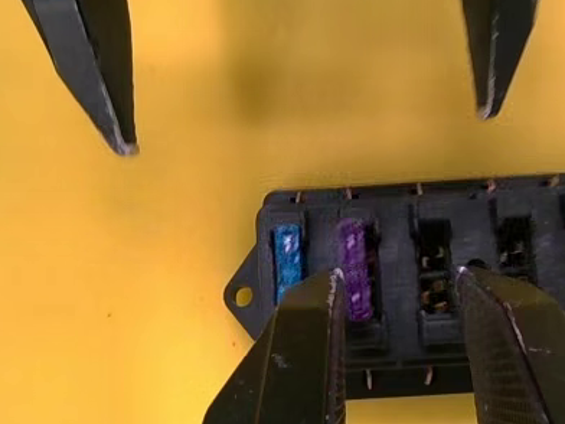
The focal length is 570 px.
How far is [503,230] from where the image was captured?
11.3 cm

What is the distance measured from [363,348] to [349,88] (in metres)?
0.07

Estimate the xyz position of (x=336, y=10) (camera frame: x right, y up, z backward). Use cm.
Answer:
(1.5, 5.5, -15.7)

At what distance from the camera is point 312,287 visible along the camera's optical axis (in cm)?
9.1

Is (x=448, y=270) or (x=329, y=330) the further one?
(x=448, y=270)

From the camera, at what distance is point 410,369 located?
12.2 centimetres

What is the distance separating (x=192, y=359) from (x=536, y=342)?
0.09m

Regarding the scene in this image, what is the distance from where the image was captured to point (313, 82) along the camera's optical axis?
0.500 ft

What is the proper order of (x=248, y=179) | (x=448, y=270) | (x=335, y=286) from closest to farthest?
(x=335, y=286) → (x=448, y=270) → (x=248, y=179)

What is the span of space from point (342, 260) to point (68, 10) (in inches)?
2.65

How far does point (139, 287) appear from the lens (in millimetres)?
143

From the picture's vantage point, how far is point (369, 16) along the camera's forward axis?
0.511ft

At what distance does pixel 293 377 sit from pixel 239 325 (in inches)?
2.88

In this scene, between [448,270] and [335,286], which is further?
[448,270]

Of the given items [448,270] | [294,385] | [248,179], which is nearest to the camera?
[294,385]

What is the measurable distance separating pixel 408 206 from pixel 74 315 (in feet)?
0.28

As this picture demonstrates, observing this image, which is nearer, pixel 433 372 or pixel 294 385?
pixel 294 385

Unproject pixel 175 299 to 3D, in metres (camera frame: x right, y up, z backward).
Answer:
(-0.026, -0.021, -0.141)

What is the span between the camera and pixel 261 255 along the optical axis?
12.1 cm

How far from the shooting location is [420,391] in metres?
0.12

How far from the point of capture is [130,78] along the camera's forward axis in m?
0.12

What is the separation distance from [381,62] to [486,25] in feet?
0.16

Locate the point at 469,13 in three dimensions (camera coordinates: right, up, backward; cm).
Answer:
(3.9, 4.1, -11.4)
